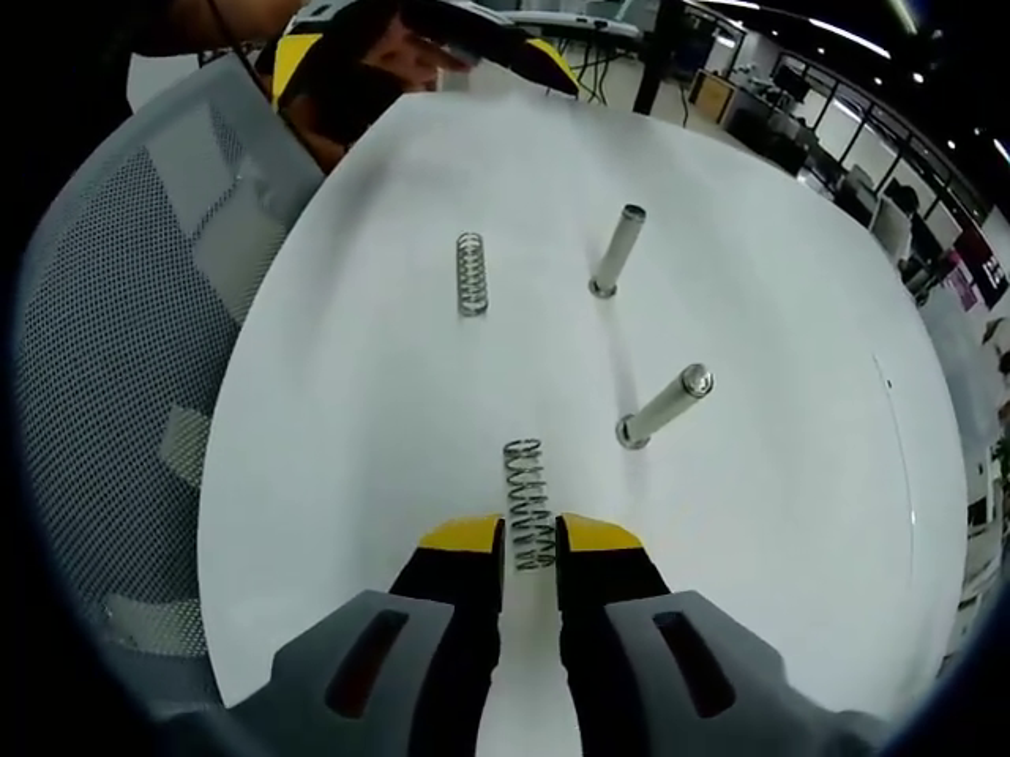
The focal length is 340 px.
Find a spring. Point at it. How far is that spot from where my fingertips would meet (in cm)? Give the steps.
Where the fingertips would meet: at (527, 524), depth: about 12.5 cm
Spring: at (531, 521), depth: about 12.1 cm
Forward = object depth - fingertip depth = 12.1 - 12.5 = -0.4 cm
Right of the fingertips: about 0.1 cm
Down from the fingertips: about -0.4 cm
Straight-line distance = sqrt(forward^2 + right^2 + down^2) = sqrt((-0.4)^2 + 0.1^2 + (-0.4)^2) = 0.6 cm
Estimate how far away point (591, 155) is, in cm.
28.1
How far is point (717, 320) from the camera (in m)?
0.188
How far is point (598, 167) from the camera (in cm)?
26.8
